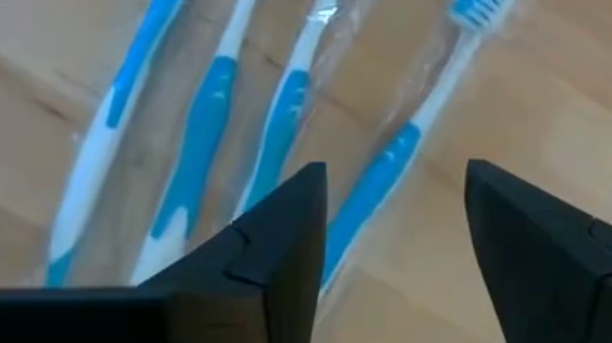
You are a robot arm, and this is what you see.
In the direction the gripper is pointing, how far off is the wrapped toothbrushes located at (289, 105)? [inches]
About 2.1 in along the axis.

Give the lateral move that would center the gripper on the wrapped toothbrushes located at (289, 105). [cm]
Looks like 3.4 cm to the left.

